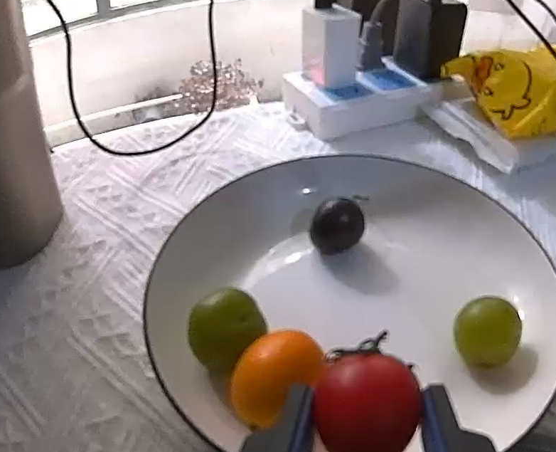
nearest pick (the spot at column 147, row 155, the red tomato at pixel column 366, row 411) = red tomato at pixel column 366, row 411
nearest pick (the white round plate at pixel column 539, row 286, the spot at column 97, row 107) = white round plate at pixel column 539, row 286
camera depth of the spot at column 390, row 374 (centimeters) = 10.4
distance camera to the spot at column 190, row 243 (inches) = 7.8
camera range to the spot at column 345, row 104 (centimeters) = 29.3
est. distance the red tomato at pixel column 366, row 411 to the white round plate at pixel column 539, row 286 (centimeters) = 11.6
